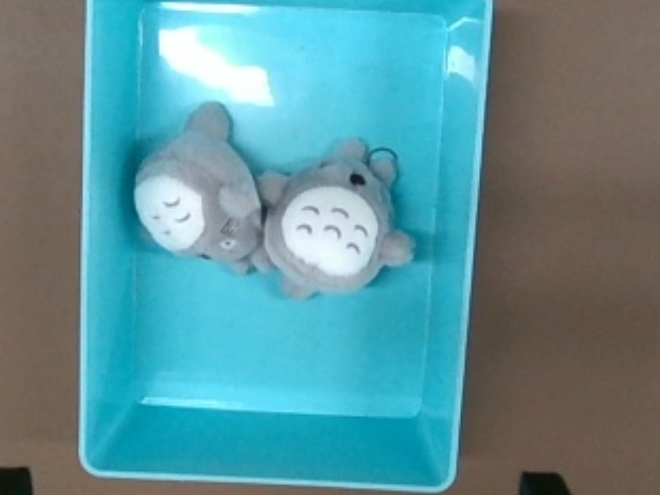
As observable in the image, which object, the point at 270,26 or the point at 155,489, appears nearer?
the point at 270,26

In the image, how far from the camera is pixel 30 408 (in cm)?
62.7

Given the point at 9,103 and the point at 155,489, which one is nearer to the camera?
the point at 9,103

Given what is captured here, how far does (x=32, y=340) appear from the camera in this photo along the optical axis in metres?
0.618

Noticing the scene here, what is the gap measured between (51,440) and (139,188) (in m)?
0.223

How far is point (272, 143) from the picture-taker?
0.596 metres

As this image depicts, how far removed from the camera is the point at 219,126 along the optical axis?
1.878 feet

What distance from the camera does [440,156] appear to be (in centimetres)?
59.8

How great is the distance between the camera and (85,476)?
0.637 metres

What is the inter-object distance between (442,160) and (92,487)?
0.364 metres

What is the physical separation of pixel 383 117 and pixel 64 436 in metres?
0.340

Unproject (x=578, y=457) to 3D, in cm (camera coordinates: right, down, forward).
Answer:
(19.1, 16.1, 64.1)

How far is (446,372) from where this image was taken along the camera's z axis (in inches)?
21.98

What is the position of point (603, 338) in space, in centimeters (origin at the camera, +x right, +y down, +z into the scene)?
(20.7, 6.8, 62.4)

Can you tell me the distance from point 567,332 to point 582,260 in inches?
2.20

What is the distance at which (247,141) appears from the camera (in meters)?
0.595

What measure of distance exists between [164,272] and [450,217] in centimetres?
21.5

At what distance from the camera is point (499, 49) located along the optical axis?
58.6cm

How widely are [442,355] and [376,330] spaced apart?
0.217 ft

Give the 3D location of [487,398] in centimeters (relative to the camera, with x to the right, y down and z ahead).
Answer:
(11.9, 11.4, 63.1)
